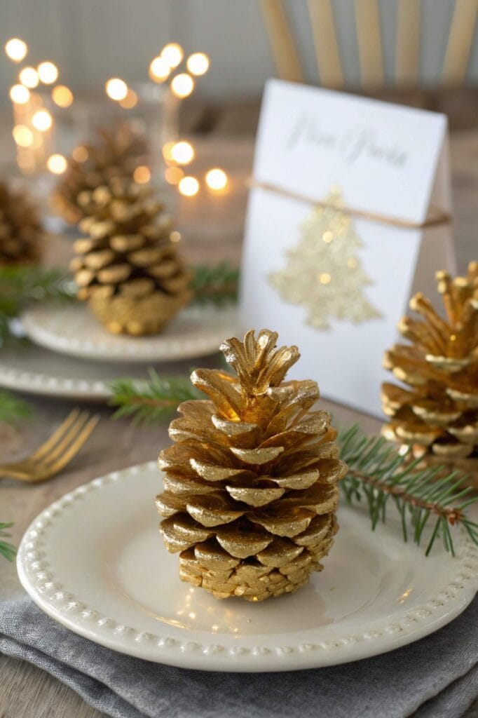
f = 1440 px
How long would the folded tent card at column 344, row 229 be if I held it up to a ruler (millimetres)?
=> 135 millimeters
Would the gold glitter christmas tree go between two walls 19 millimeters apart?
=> no
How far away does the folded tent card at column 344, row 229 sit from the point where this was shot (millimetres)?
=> 641 millimeters
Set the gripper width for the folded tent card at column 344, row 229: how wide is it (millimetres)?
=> 91 millimeters
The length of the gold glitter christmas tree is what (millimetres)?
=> 60 millimeters
